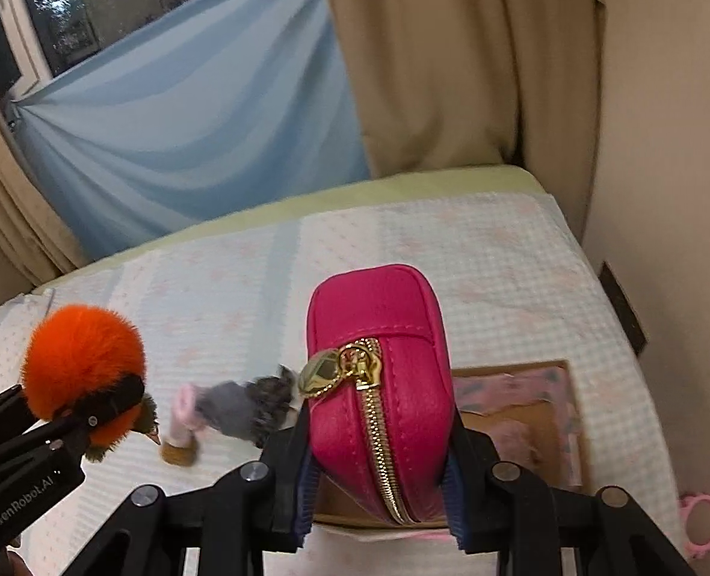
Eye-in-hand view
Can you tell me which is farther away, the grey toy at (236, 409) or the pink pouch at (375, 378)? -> grey toy
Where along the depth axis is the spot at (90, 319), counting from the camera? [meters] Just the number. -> 0.158
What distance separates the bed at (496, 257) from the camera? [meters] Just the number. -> 0.571
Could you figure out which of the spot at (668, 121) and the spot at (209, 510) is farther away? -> spot at (668, 121)
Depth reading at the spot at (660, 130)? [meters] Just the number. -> 0.399
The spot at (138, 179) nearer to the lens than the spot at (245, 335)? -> No
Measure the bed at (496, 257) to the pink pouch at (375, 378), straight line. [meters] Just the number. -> 0.538
